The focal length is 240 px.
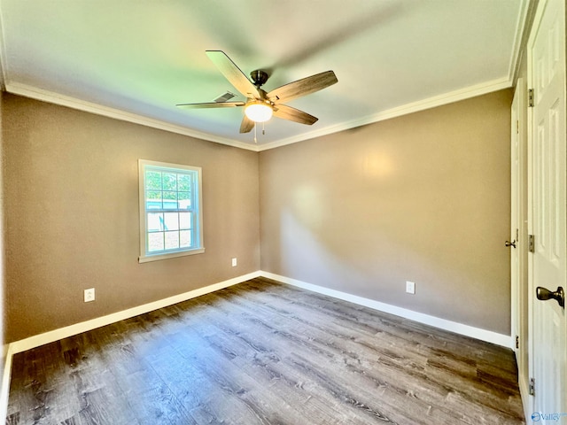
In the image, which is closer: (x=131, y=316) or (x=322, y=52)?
(x=322, y=52)

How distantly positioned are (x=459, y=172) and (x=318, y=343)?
2189mm

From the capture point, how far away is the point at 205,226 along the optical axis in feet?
12.0

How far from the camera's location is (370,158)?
303 cm

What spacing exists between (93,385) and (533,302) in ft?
9.48

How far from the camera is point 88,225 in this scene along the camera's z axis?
2.57 metres

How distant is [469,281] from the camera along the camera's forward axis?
2357mm

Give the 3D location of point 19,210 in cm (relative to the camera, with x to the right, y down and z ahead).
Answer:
(-241, -2, 218)

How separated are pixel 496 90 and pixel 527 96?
41.3 inches

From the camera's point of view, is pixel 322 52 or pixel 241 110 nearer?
pixel 322 52

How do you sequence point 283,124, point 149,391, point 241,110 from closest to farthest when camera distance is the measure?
point 149,391
point 241,110
point 283,124

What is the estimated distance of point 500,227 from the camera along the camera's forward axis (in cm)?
219

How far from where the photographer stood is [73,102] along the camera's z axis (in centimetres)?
244

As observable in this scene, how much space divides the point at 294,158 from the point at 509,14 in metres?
2.73

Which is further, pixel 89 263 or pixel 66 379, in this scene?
pixel 89 263

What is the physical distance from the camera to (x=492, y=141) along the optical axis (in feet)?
7.27

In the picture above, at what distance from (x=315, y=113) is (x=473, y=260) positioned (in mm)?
2295

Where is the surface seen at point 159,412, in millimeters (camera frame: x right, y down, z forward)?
(-797, 1280, 1530)

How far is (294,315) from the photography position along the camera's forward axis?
2.86m

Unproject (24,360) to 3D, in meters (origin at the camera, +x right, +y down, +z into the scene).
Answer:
(-2.21, 1.26, 2.04)

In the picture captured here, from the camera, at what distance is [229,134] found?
360 centimetres

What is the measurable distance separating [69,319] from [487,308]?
414 cm

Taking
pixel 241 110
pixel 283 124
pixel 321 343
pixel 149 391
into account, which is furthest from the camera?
pixel 283 124
